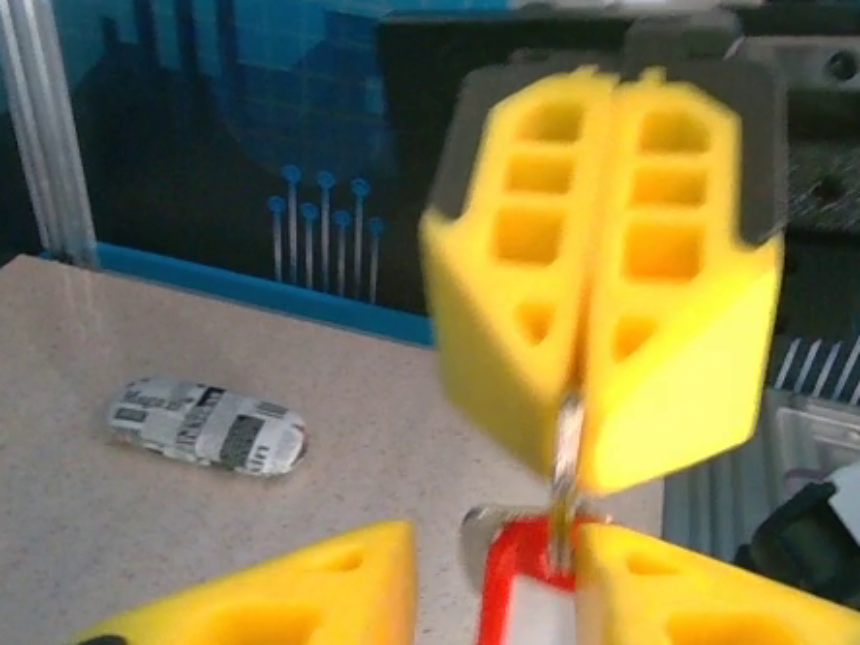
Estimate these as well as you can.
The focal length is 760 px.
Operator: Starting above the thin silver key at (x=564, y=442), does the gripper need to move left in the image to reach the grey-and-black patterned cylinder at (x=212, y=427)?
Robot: yes
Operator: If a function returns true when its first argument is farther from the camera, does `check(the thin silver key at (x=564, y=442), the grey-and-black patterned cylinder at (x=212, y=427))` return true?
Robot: no
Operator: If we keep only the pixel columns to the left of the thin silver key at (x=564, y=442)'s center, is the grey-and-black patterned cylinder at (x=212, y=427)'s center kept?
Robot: yes
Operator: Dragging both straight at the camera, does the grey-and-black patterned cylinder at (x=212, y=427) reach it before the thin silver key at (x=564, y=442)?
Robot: no
